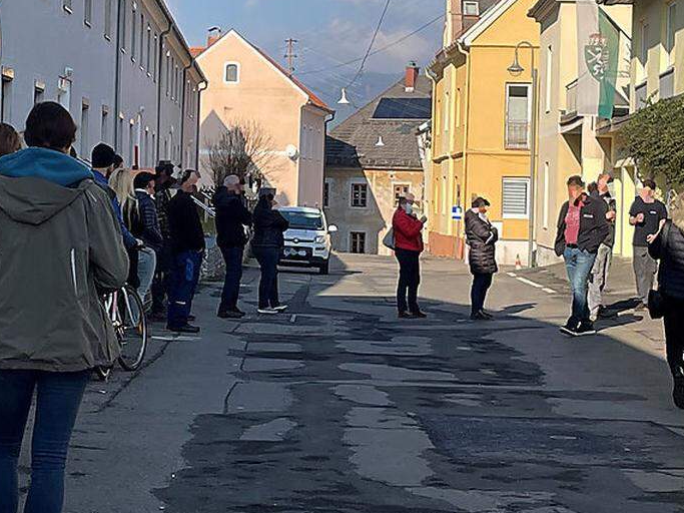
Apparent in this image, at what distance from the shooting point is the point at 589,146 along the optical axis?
38.6 m

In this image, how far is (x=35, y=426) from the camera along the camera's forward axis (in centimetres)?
540

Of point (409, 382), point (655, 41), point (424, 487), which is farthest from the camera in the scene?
point (655, 41)

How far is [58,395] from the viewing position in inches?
210

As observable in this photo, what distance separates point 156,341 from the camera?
16211 millimetres

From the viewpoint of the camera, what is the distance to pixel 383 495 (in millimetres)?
8123

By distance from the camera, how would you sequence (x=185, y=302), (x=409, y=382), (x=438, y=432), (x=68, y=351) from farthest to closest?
(x=185, y=302), (x=409, y=382), (x=438, y=432), (x=68, y=351)

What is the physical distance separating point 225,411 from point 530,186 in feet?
130

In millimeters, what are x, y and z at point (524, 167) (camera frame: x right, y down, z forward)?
(6841, -3326, 54714)

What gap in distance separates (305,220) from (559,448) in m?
28.3

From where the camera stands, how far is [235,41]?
79.6m

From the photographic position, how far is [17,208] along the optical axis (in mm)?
5302

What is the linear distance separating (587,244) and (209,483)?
10.6 meters

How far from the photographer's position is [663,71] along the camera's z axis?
97.0 ft

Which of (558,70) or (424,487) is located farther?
(558,70)

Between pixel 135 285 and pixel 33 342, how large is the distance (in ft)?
30.3

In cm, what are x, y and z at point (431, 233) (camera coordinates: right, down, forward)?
(401, -101, 6567)

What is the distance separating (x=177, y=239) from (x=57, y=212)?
11744 mm

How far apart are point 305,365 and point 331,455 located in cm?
546

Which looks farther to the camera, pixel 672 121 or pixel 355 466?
pixel 672 121

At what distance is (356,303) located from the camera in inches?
990

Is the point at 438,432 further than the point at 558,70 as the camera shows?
No

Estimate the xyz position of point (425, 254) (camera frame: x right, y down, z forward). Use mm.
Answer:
(3504, -64, 61528)
